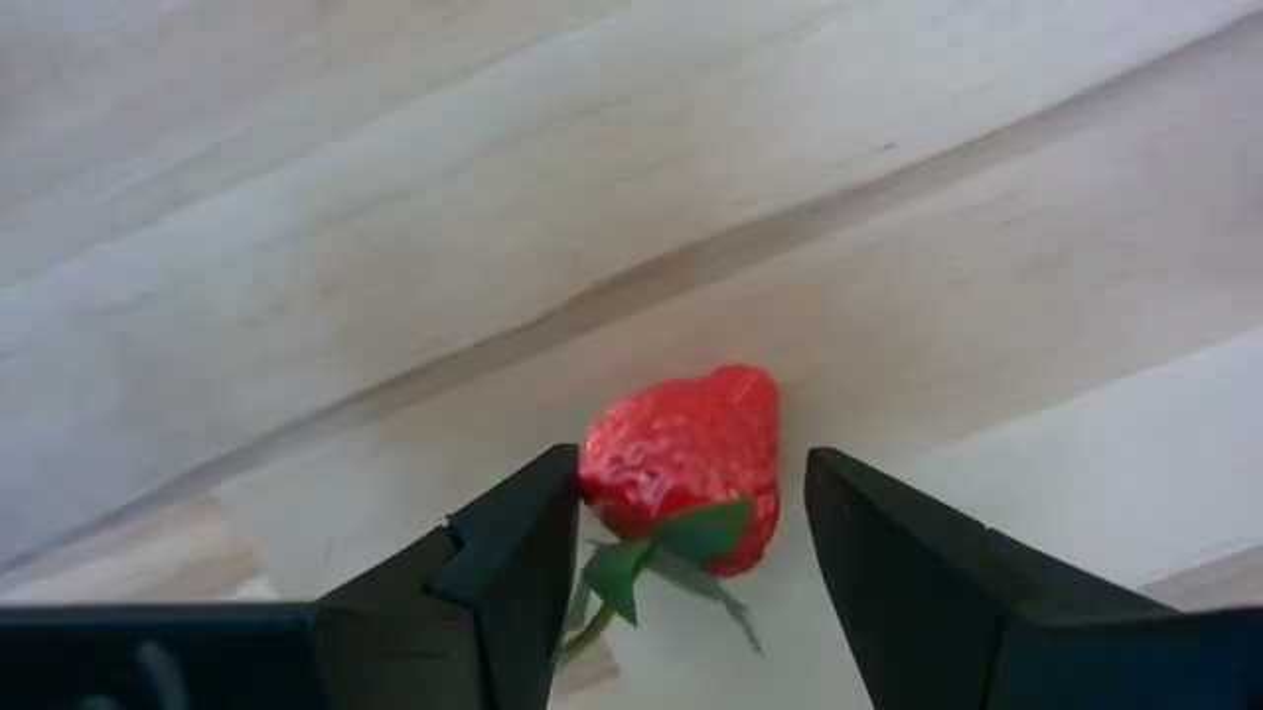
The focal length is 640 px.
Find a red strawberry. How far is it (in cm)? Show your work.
Position in the image: (681, 440)
Endpoints: (579, 470), (774, 470)
Size in the image = 774 − 579 = 195 px
True size ≈ 2.9 cm
Depth = focal length × true size ÷ size in the image = 640 × 2.9 ÷ 195 = 9.5 cm
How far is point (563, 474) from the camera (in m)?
0.092
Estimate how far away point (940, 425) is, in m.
0.114
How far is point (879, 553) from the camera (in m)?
0.081
